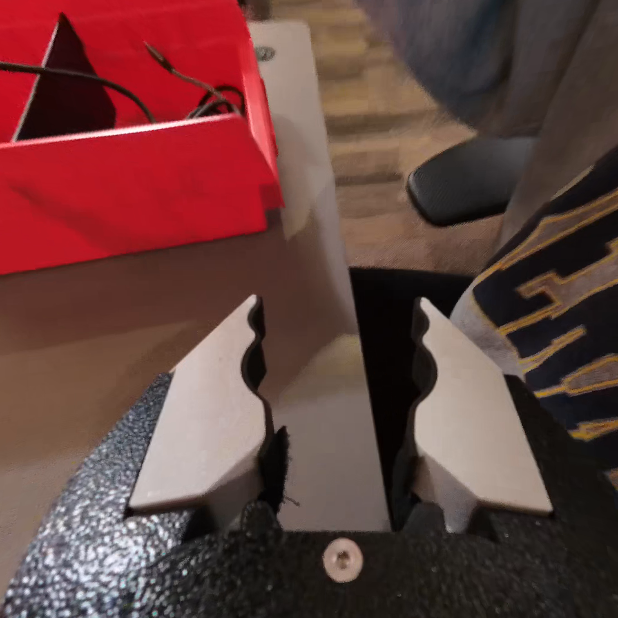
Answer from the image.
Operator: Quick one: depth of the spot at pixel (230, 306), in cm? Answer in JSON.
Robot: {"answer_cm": 25.6}
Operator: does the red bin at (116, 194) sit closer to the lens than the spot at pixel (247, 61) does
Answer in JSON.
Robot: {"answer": true}
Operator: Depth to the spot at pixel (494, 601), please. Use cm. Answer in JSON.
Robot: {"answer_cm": 4.0}
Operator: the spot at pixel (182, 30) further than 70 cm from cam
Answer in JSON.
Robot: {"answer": false}
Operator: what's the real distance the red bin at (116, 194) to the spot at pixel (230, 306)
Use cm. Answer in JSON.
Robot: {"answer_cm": 9.9}
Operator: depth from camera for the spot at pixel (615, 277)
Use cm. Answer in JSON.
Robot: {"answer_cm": 14.1}
